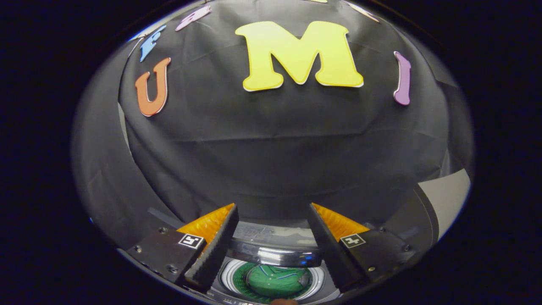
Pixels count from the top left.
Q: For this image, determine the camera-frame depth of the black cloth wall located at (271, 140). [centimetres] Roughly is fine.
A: Around 46cm
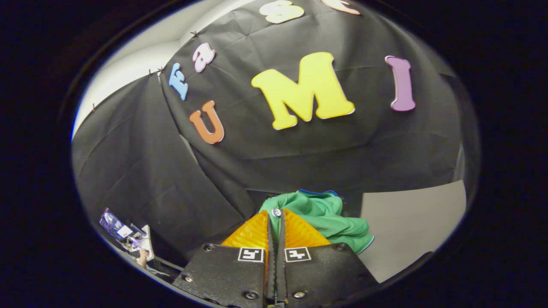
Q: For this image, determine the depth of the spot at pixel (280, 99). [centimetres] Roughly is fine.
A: Around 55cm
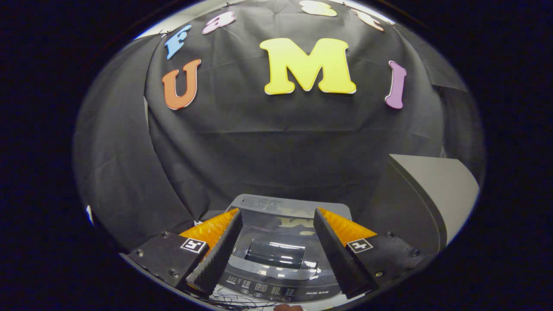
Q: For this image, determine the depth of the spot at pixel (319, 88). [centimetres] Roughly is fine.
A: Around 45cm
